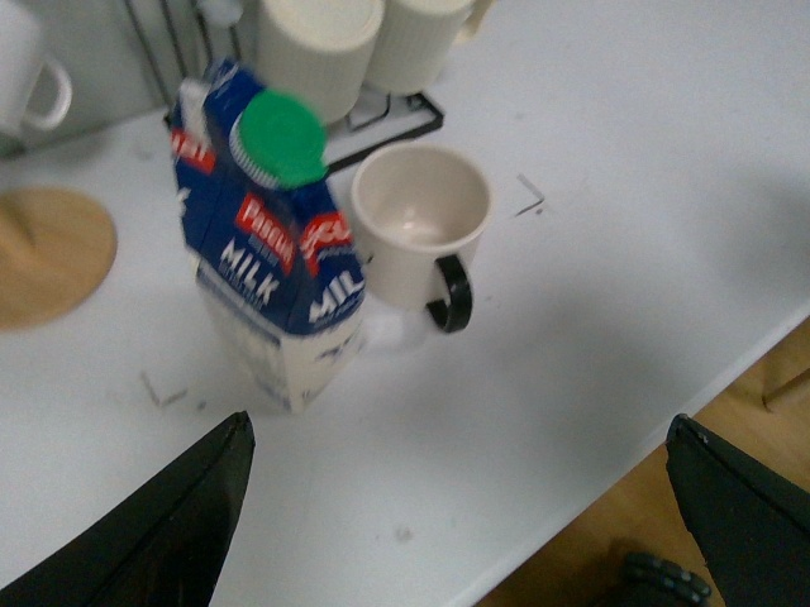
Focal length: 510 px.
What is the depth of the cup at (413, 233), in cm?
35.3
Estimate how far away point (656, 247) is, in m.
0.428
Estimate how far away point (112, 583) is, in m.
0.060
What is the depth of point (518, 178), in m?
0.457
